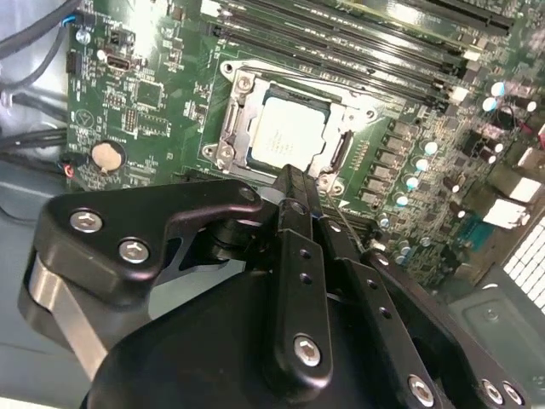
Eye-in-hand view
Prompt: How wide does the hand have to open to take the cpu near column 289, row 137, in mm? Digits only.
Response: 46

